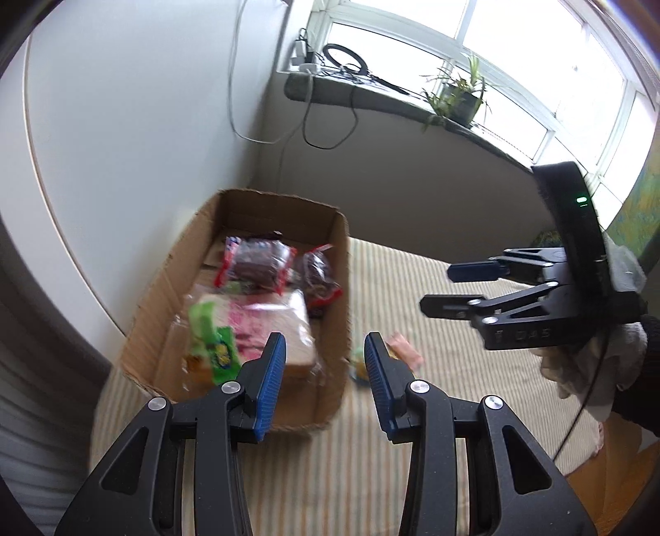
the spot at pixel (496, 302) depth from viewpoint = 13.5 cm
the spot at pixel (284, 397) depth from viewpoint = 20.6 cm
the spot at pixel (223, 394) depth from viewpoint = 7.2 cm
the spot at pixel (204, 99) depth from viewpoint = 25.7 cm
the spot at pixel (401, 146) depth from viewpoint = 60.9 cm
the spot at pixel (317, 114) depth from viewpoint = 56.4 cm
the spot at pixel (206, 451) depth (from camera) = 4.8 cm
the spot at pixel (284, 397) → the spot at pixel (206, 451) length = 17.1 cm
